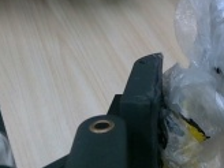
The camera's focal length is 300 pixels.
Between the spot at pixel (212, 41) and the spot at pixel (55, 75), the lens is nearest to the spot at pixel (212, 41).
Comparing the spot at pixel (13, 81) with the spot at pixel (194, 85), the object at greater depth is the spot at pixel (13, 81).
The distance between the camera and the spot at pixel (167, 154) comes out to 3.5 inches.
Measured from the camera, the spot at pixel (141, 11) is 11.5 inches away.
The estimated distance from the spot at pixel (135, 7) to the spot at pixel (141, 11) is 0.3 inches.
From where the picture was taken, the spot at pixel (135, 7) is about 11.7 inches away.
